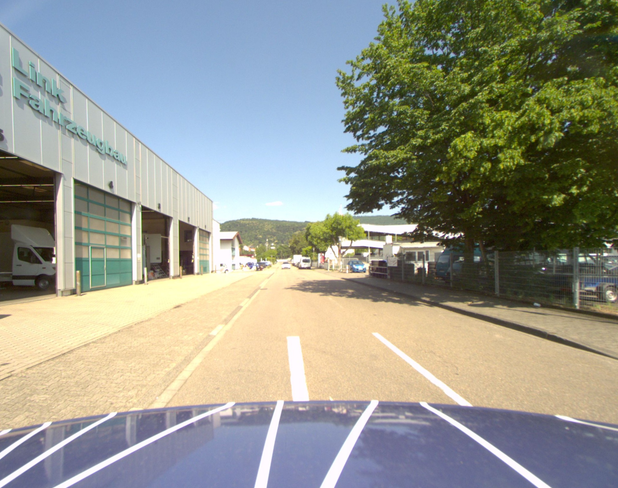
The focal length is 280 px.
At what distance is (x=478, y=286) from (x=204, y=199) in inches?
1009

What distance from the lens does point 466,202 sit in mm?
10845

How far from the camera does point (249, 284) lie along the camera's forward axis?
1926cm

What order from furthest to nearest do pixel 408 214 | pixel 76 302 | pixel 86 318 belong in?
pixel 408 214, pixel 76 302, pixel 86 318

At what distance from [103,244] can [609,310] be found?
1787 centimetres

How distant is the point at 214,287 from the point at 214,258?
16.9m

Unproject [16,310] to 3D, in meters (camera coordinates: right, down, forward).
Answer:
(-8.99, 2.03, 7.57)

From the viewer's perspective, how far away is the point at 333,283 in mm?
17496

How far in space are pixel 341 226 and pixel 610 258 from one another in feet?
135

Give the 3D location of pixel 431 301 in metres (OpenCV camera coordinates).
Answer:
(4.14, 2.02, 9.94)

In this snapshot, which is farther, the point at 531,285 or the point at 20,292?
the point at 20,292

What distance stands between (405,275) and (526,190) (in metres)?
11.0

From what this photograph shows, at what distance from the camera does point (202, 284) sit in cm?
1825

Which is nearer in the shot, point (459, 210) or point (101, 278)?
point (459, 210)

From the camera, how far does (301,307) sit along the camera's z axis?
9012 mm

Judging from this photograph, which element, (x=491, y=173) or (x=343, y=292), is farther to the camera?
(x=343, y=292)

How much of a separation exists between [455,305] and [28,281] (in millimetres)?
17549

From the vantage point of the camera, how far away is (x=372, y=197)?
495 inches

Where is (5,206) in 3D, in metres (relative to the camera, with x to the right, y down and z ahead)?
(-33.19, -4.13, 27.42)

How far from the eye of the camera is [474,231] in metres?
11.1

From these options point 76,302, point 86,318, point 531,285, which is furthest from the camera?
point 531,285

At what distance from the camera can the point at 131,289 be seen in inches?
535

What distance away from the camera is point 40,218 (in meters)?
30.9
